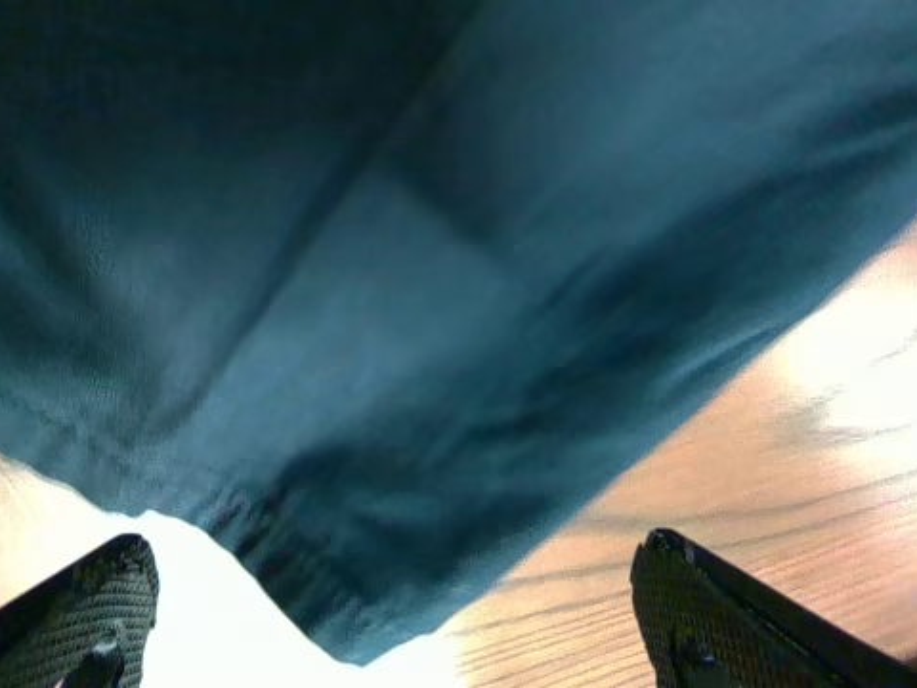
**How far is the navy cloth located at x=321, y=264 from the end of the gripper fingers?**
The fingertips are 0.060 meters from the navy cloth located at x=321, y=264.

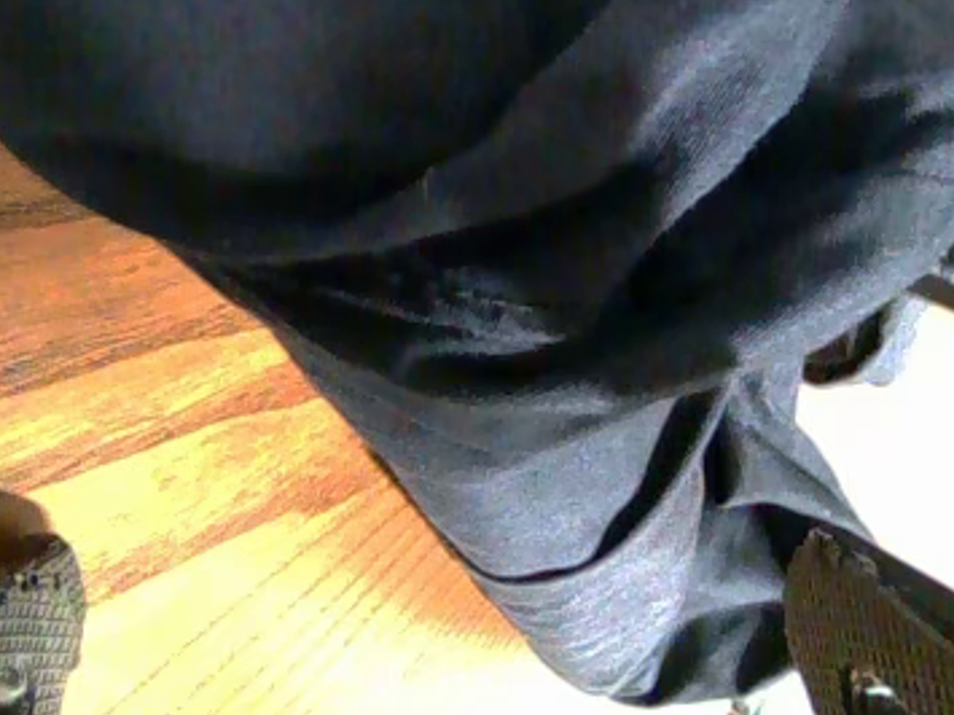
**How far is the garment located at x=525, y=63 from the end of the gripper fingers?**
The fingertips are 0.057 meters from the garment located at x=525, y=63.

